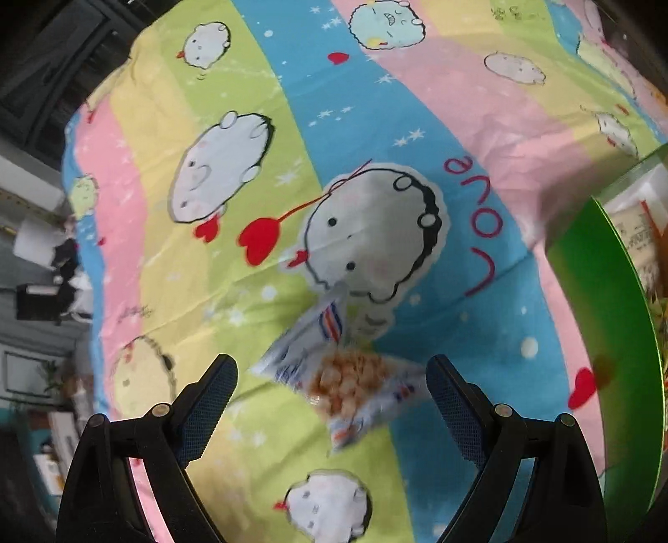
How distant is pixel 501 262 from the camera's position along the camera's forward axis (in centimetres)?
13.3

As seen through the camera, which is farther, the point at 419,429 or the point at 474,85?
the point at 474,85

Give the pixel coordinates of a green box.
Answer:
(614, 334)

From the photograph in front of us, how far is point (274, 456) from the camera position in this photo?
154 mm

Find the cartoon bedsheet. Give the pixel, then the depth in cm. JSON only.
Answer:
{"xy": [267, 176], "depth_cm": 21.7}

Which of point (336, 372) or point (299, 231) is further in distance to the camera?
point (299, 231)

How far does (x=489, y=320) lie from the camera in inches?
5.08

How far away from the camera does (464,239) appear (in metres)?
0.146

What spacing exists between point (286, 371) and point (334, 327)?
32 millimetres

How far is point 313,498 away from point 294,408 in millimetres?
73

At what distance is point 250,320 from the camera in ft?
0.606

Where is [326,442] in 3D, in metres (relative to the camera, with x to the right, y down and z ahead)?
(-0.003, 0.101, 0.144)

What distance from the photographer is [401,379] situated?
0.369ft

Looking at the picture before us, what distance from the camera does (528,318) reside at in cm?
12.0

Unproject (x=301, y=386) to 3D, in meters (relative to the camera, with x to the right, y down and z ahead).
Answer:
(-0.014, 0.046, 0.111)

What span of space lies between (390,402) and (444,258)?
9.1 cm

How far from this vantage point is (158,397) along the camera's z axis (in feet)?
0.664

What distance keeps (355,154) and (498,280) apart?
0.143 metres

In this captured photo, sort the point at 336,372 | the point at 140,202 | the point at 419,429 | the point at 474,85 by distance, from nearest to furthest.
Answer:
the point at 336,372 < the point at 419,429 < the point at 474,85 < the point at 140,202
